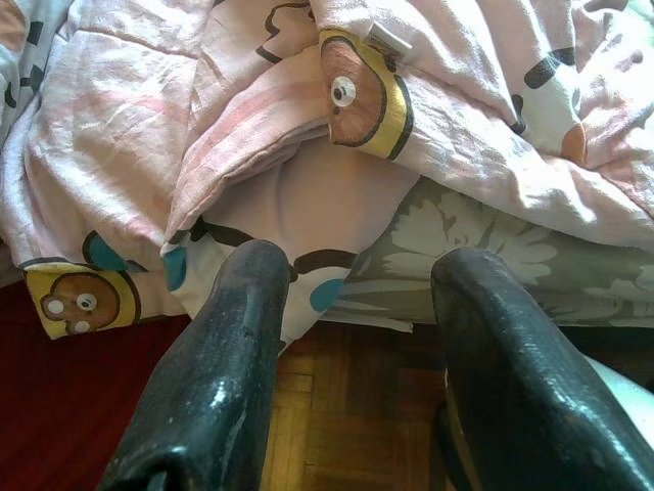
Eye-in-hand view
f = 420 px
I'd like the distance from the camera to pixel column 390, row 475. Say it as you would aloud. Five hundred sixty-nine millimetres
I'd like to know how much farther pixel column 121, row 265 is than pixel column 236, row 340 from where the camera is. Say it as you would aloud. One hundred ninety-nine millimetres
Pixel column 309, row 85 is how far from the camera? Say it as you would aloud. One hundred eighty-nine millimetres
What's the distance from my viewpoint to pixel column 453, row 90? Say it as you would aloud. One hundred eighty-nine millimetres
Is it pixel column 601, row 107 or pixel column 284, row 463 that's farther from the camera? Pixel column 284, row 463
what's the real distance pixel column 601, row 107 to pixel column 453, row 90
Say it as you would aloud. Eighty-eight millimetres
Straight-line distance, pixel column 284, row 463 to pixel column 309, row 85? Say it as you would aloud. Five hundred sixty-five millimetres
